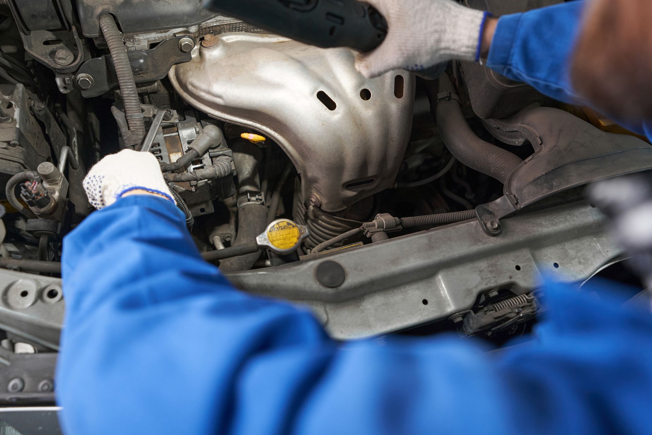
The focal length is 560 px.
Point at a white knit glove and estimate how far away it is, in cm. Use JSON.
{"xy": [124, 177], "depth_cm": 60.9}
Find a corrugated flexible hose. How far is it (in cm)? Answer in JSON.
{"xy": [124, 74], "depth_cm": 74.1}
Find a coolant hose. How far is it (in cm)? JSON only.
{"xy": [246, 207], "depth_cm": 87.9}
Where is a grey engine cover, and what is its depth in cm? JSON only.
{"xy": [299, 112], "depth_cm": 73.6}
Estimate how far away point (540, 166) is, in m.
0.727
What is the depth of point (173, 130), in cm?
80.4
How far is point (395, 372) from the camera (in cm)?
36.0
